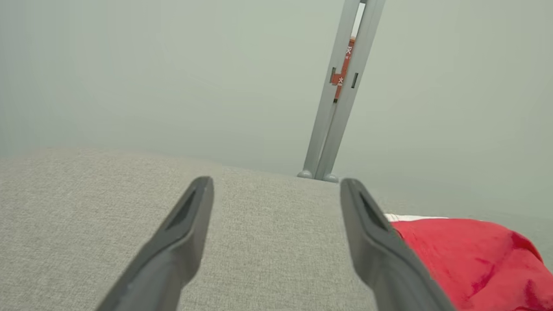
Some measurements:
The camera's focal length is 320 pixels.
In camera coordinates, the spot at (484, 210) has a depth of 52.3cm.
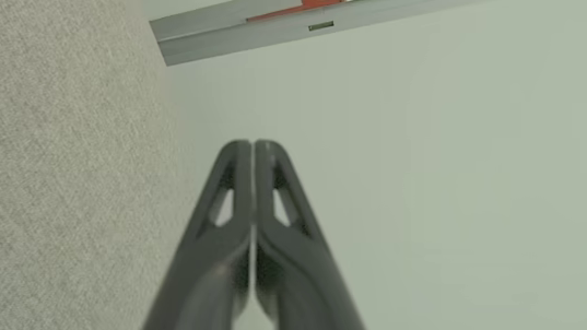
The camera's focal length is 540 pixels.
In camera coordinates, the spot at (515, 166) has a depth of 87.5cm.
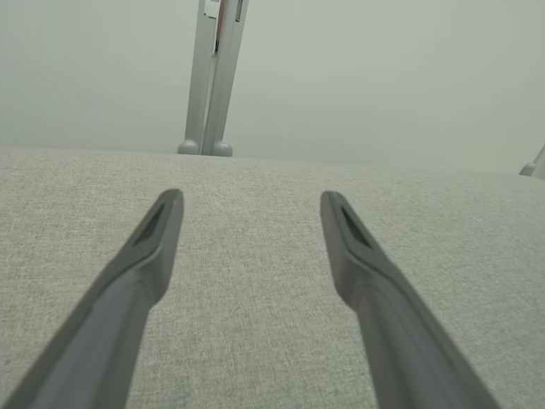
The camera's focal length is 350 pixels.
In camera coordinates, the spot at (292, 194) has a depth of 31.8cm.
